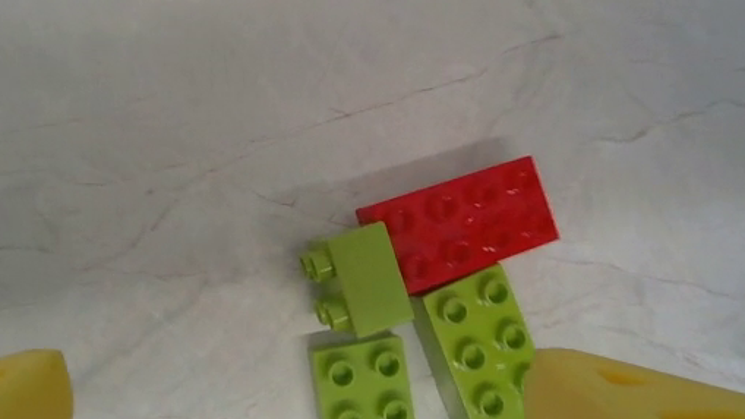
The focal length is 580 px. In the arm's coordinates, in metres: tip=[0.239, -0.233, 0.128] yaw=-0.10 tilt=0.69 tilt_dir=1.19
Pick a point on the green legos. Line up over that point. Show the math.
Green legos: pixel (366, 418)
Where the gripper would land: (228, 328)
Gap right in the image ≈ 0.045 m
Gap up in the image ≈ -0.029 m
Image right, in the arm's axes = (cos(yaw), sin(yaw)) = (cos(-0.10), sin(-0.10)) = (0.995, -0.100)
Image up, in the arm's axes = (-sin(yaw), cos(yaw)) = (0.100, 0.995)
Move = gap right × image right + gap up × image up = 0.045 × (0.995, -0.100) + (-0.029) × (0.100, 0.995) = (0.042, -0.033) m
Goal = tip + move = (0.239, -0.233) + (0.042, -0.033) = (0.281, -0.266) m
Length of the move = √(0.042² + (-0.033)²) = 0.053 m
Lined up before moving (within 0.02 m)? 0.053 ≥ 0.02, so no
